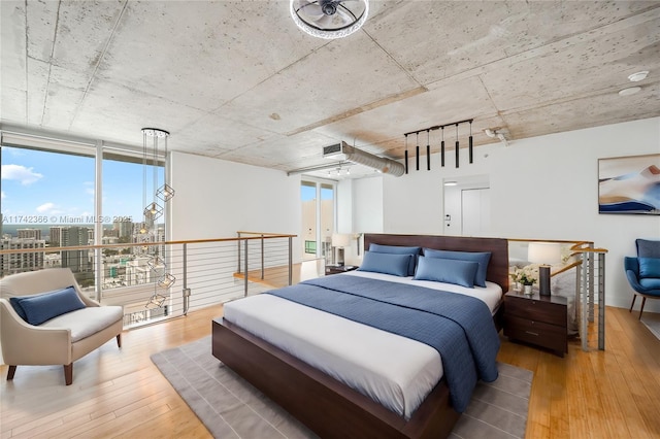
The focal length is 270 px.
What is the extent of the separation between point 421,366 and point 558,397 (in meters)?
1.40

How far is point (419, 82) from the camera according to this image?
8.60 ft

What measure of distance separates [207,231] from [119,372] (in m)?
3.35

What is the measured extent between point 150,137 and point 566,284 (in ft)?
20.0

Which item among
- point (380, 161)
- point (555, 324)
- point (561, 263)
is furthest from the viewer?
point (380, 161)

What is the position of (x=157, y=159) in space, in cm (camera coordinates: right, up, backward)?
(-321, 112, -507)

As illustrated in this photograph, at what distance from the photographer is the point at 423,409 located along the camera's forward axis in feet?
4.77

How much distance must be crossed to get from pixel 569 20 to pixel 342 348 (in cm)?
263

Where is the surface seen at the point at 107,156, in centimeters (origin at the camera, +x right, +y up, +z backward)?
(-374, 107, -460)

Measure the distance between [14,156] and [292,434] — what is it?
16.9ft

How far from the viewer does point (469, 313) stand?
2.21 metres

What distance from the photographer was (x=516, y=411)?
1.89m

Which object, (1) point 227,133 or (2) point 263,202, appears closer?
(1) point 227,133

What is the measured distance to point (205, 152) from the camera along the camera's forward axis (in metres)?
5.11

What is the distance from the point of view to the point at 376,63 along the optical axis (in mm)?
2301

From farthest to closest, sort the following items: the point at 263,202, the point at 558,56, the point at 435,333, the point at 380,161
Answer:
the point at 263,202 > the point at 380,161 > the point at 558,56 > the point at 435,333

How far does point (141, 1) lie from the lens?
1.66 m

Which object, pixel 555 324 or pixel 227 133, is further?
pixel 227 133

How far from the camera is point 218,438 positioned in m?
1.70

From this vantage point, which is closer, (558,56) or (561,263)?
(558,56)

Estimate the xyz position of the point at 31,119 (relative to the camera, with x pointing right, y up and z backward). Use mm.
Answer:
(-3771, 1270, -3453)

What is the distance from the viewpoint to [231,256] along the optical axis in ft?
19.1

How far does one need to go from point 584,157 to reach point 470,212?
2375 millimetres
